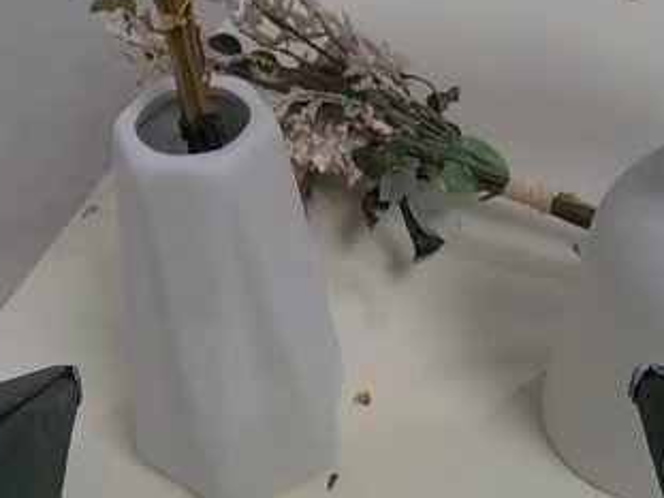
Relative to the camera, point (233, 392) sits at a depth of 24 centimetres.
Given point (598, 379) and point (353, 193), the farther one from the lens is point (353, 193).
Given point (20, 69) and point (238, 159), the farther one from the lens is point (20, 69).
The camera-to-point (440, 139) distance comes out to 36 centimetres.
